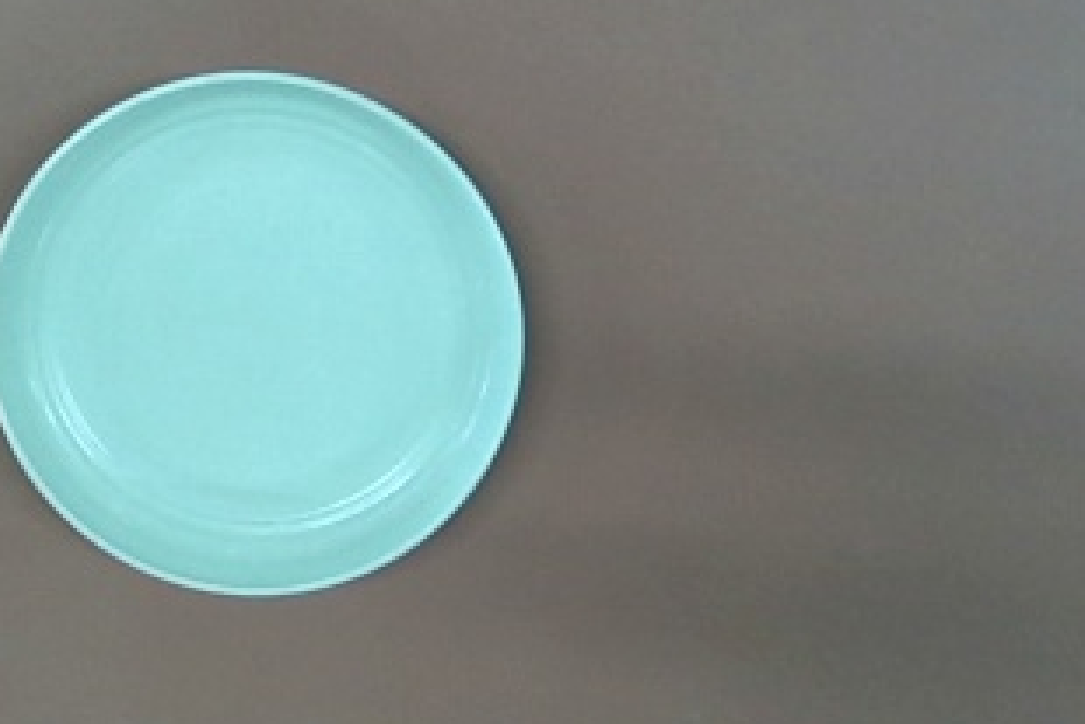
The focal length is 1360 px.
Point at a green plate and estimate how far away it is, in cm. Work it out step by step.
Pixel: (260, 341)
Edge pixels: (253, 75), (253, 592)
Span in the image = 592 - 75 = 517 px
True span ≈ 19.9 cm
Distance from the camera = focal length × true span / span in the image = 1360 × 19.9 / 517 = 52.3 cm
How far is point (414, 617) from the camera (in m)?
0.551
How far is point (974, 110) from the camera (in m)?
0.506
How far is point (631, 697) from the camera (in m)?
0.559
